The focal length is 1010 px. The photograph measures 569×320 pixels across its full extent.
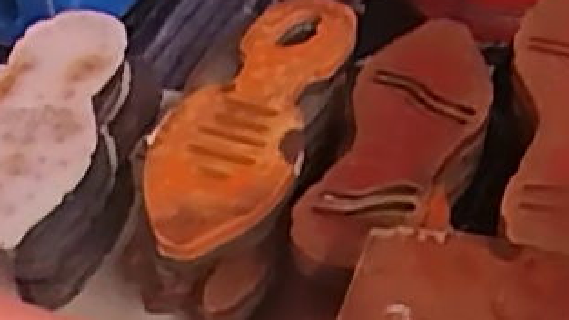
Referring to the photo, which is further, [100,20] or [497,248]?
[100,20]

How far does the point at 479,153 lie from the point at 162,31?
69.5cm

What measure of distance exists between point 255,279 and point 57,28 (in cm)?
29.6

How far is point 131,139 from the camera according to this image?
903 mm

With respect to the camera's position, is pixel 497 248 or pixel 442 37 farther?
pixel 442 37

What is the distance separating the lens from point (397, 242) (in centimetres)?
53.5

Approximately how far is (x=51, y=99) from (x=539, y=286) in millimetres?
428

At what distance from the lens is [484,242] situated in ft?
1.754

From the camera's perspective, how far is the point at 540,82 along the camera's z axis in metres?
0.734

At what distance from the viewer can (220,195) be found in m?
0.661

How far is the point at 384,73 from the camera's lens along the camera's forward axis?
0.760 m

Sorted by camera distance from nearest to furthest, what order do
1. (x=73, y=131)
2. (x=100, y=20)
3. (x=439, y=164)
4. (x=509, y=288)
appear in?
1. (x=509, y=288)
2. (x=439, y=164)
3. (x=73, y=131)
4. (x=100, y=20)

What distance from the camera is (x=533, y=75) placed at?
0.742m

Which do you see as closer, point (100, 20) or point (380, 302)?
point (380, 302)

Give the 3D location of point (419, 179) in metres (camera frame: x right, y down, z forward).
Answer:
(0.088, 0.013, 0.663)

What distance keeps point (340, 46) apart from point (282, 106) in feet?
0.356

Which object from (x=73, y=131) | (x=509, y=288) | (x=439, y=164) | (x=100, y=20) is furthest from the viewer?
(x=100, y=20)

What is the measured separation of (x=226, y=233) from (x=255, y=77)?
167mm

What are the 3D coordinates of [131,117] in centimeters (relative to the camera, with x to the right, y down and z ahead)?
(-13.6, -3.8, 90.7)

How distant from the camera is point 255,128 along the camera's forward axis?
71.2cm

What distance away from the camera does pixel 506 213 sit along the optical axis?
62.2 cm

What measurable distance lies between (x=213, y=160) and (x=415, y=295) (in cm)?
21.9

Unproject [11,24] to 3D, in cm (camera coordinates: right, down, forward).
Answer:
(-29.7, -14.7, 111.8)
